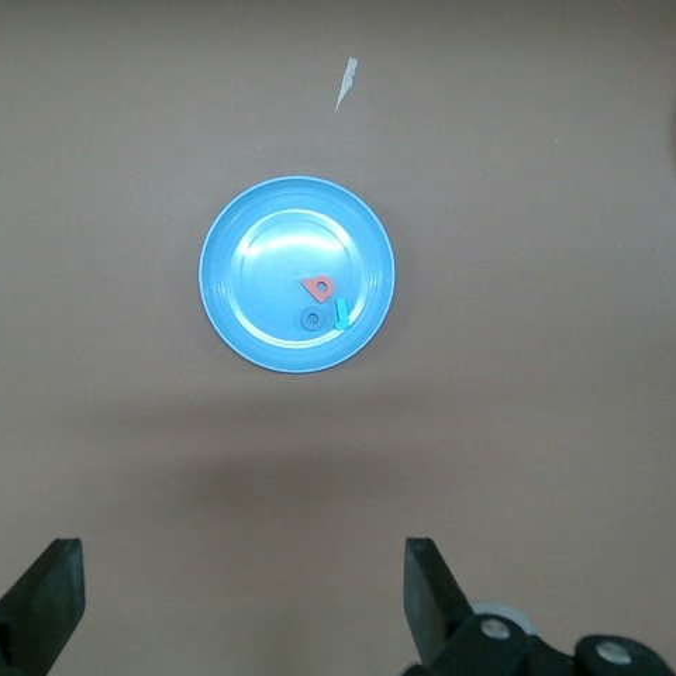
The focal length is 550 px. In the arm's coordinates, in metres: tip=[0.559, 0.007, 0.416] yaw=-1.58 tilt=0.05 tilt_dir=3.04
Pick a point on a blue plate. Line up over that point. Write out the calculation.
Blue plate: pixel (296, 273)
Spot straight below the gripper: (272, 349)
Offset right in the image ≈ 0.026 m
Offset up in the image ≈ 0.077 m
Image right, in the arm's axes = (cos(yaw), sin(yaw)) = (cos(-1.58), sin(-1.58)) = (-0.009, -1.000)
Image up, in the arm's axes = (-sin(yaw), cos(yaw)) = (1.000, -0.009)
Move = offset right * image right + offset up * image up = 0.026 * (-0.009, -1.000) + 0.077 * (1.000, -0.009) = (0.077, -0.027) m
Goal = tip + move = (0.559, 0.007) + (0.077, -0.027) = (0.636, -0.020) m
Length of the move = sqrt(0.077^2 + (-0.027)^2) = 0.082 m
Lined up to begin with (within 0.02 m)? 0.082 >= 0.02, so no
